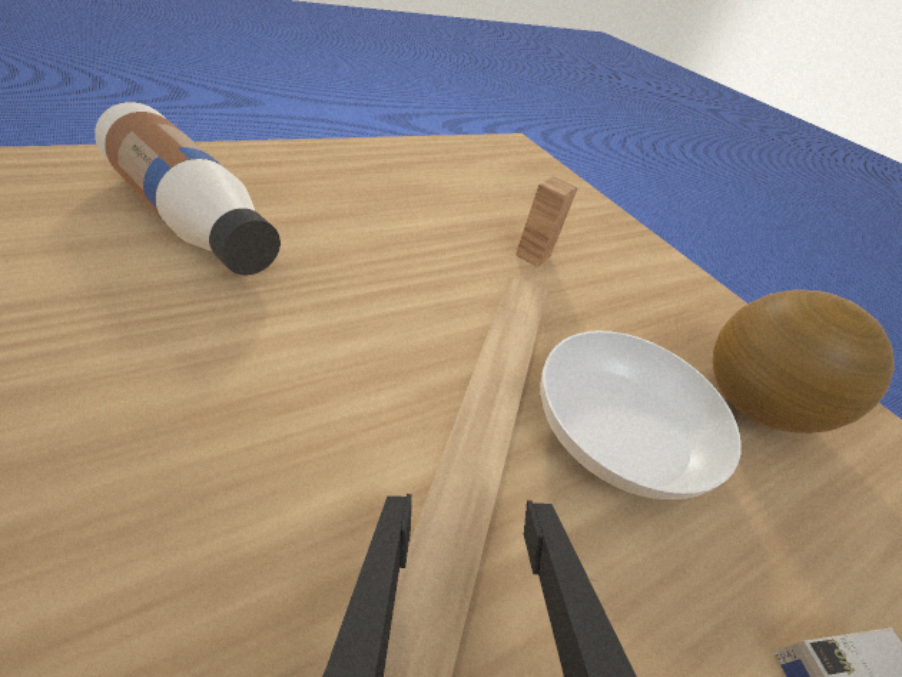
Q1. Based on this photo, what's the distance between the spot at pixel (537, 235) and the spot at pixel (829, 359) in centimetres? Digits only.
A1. 15.7

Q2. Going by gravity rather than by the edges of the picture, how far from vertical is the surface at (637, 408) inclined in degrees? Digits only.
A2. 90

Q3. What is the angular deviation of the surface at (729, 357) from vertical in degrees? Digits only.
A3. 4

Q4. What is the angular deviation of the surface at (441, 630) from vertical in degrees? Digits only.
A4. 90

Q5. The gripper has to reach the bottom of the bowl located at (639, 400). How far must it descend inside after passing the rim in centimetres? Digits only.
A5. 1.7

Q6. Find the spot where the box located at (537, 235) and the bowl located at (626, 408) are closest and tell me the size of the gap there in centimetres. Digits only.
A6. 8.2

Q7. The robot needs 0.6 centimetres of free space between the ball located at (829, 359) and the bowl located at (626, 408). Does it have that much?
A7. Yes.

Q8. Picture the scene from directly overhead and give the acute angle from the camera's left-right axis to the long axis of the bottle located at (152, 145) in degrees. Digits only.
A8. 44

